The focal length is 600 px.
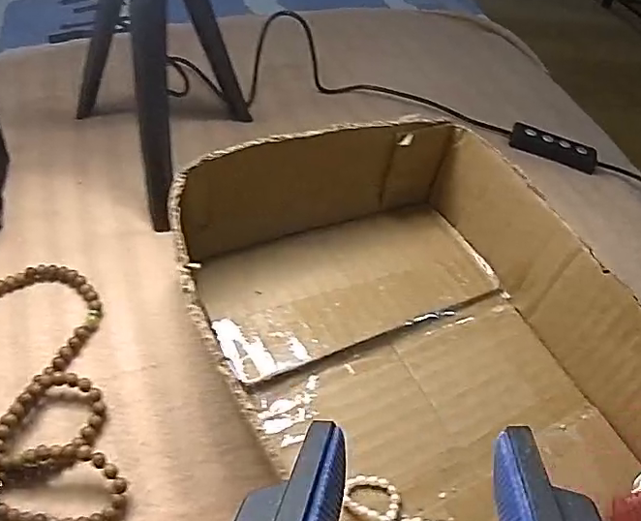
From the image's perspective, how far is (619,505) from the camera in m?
0.198

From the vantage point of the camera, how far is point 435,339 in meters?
0.289

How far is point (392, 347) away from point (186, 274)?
11.0cm

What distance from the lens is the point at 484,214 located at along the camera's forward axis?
0.321 meters

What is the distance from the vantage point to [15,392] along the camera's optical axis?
0.818 feet

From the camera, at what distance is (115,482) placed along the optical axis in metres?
0.220

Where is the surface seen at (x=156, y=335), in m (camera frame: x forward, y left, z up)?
(0.281, 0.080, -0.035)

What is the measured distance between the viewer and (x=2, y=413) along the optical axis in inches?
9.50

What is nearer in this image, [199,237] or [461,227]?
[199,237]

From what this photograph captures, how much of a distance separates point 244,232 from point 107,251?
0.079m

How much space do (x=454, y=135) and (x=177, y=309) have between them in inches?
6.93

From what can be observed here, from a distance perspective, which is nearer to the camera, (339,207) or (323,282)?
(323,282)

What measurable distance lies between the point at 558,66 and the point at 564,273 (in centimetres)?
122.5

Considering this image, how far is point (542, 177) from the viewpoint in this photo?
40.5 centimetres

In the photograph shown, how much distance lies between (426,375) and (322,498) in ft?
0.615

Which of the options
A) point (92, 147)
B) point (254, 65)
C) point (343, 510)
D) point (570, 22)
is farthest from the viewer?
point (570, 22)

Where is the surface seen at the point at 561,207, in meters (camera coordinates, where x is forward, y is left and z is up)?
(0.383, -0.163, 0.037)

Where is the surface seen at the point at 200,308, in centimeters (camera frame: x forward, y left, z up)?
(21.5, 4.4, -1.7)

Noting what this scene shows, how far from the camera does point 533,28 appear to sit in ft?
4.752

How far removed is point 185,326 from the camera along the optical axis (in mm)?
286

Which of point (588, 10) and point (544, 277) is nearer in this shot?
point (544, 277)

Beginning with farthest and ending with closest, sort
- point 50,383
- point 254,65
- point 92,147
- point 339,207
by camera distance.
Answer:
point 254,65 > point 92,147 > point 339,207 > point 50,383

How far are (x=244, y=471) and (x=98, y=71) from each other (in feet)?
0.910
